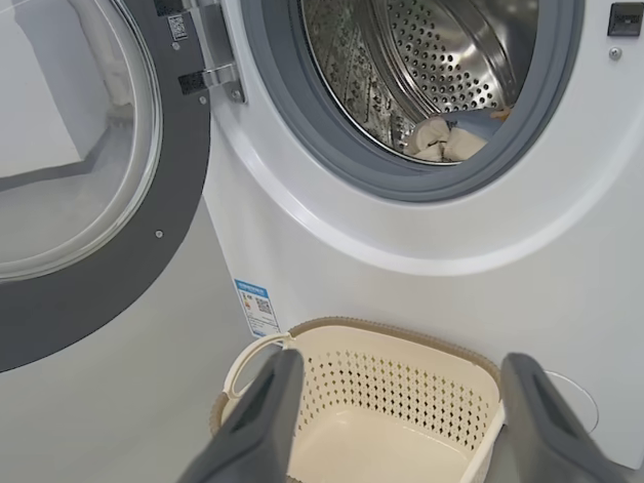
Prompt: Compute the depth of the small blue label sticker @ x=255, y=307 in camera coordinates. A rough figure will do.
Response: Depth: 29 inches.

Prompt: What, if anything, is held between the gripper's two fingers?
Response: The gripper is not holding anything between its fingers.

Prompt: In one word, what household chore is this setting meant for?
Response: Laundry

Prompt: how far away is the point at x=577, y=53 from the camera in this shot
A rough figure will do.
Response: The depth is 14 inches.

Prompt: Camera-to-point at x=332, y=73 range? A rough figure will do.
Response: Roughly 23 inches from the viewpoint.

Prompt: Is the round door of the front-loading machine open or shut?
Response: The round door is open.

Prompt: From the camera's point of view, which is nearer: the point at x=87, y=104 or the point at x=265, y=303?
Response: The point at x=87, y=104 is closer to the camera.

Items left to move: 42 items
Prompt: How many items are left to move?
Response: There are 42 items left to move.

